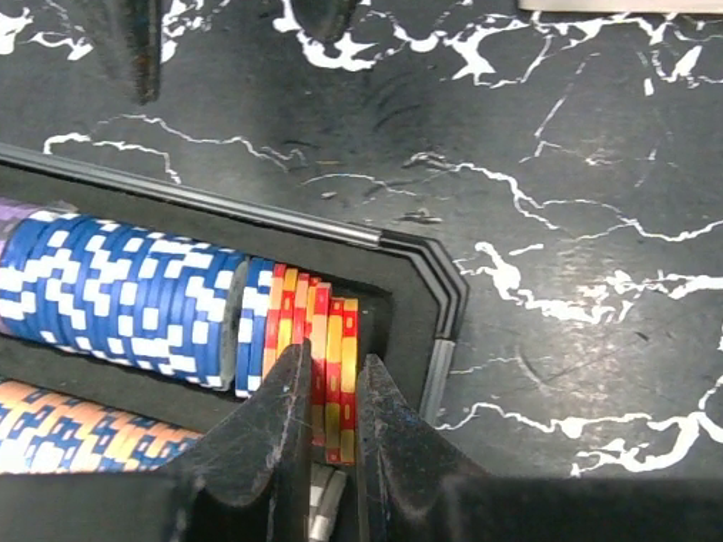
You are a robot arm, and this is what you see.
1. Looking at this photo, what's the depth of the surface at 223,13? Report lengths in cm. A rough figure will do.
24
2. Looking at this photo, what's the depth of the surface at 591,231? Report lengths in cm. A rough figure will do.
22
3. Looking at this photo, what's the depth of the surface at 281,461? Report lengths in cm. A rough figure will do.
8
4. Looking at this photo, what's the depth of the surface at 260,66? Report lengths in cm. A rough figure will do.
24
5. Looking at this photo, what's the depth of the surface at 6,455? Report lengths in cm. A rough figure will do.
15
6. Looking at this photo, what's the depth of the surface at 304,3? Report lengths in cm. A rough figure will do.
15
